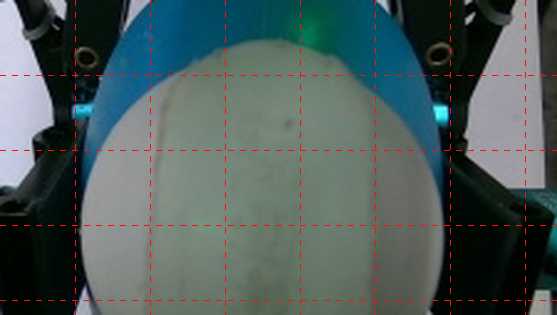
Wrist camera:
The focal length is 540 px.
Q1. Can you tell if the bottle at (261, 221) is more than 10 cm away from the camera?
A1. no

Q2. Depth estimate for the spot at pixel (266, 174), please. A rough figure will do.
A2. 6 cm

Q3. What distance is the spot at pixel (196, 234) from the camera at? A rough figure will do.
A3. 6 cm

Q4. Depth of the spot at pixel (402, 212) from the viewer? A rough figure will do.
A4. 7 cm

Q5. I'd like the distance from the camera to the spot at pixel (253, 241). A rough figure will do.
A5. 6 cm

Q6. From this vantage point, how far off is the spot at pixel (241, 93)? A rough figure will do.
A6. 6 cm

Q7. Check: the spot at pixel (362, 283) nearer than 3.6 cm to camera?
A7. no

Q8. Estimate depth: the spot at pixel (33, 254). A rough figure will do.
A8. 7 cm

